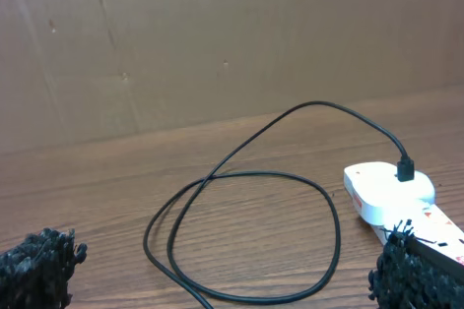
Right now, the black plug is 0.265 metres from the gripper tips.
